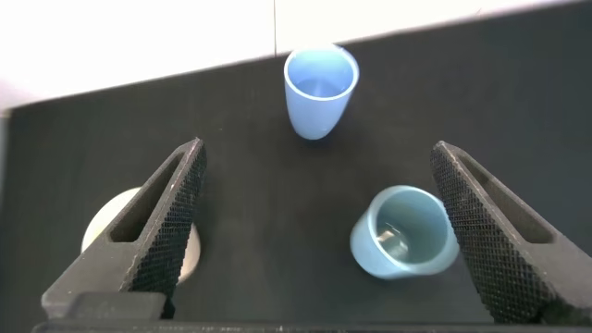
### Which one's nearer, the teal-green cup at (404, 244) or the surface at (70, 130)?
Closer: the teal-green cup at (404, 244)

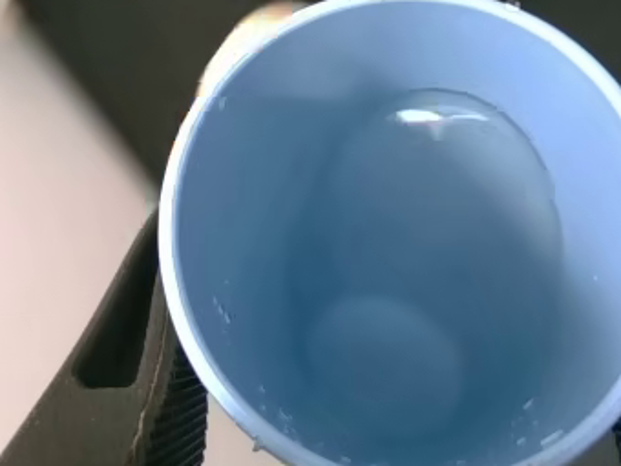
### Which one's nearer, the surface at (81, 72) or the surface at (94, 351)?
Closer: the surface at (94, 351)

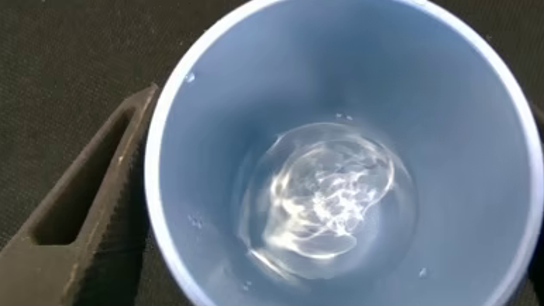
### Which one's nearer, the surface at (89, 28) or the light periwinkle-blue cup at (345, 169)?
Closer: the light periwinkle-blue cup at (345, 169)

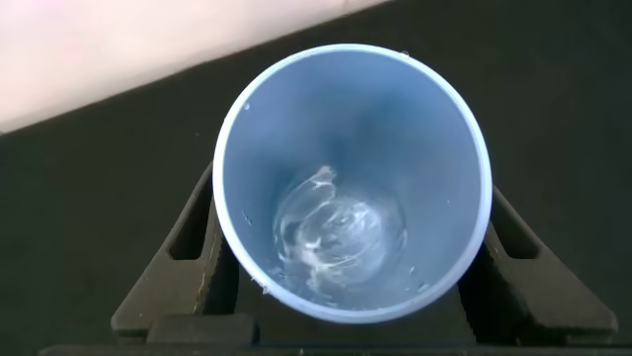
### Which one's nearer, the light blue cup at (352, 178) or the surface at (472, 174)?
Closer: the surface at (472, 174)

